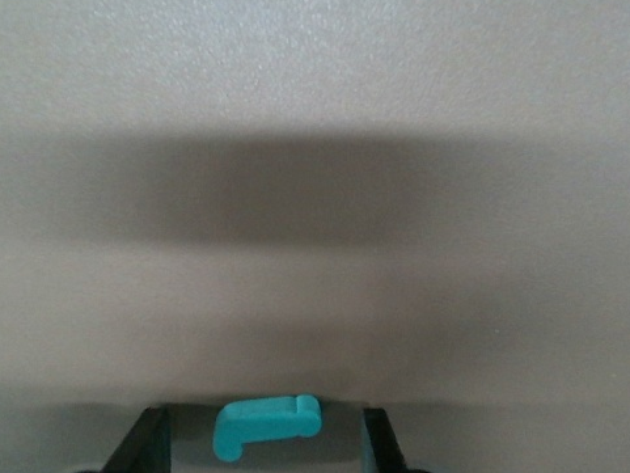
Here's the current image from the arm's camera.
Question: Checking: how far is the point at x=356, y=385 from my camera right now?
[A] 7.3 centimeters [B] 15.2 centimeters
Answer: [B]

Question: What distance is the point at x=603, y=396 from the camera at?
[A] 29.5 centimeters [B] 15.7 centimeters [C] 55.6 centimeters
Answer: [B]

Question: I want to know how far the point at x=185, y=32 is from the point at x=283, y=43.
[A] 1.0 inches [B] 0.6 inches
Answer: [A]

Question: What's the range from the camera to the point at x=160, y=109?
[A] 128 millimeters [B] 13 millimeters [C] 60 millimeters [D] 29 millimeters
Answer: [A]

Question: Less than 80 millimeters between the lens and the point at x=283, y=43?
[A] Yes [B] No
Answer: [B]

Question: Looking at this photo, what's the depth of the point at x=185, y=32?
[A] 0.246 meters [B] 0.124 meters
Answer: [B]

